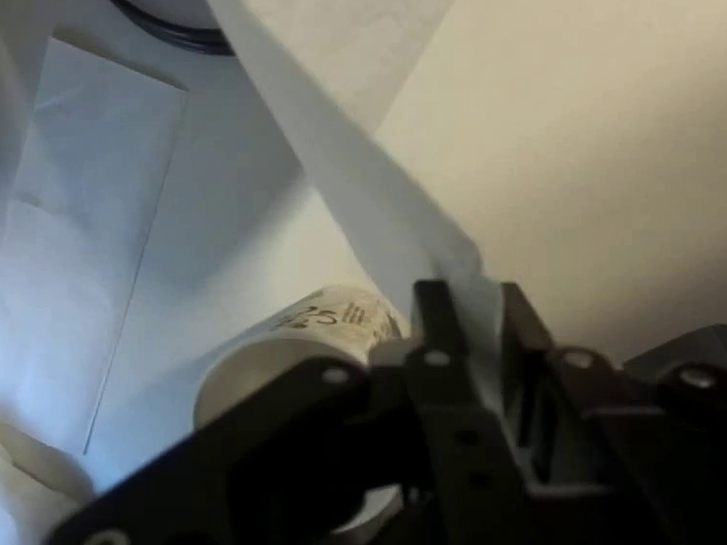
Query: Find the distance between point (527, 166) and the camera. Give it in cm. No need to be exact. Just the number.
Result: 35
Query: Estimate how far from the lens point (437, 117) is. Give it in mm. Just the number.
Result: 351
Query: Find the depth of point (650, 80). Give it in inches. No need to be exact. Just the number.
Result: 13
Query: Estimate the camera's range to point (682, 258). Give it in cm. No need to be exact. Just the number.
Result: 35
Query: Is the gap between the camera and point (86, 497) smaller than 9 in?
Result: no
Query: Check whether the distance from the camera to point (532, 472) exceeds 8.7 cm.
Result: yes
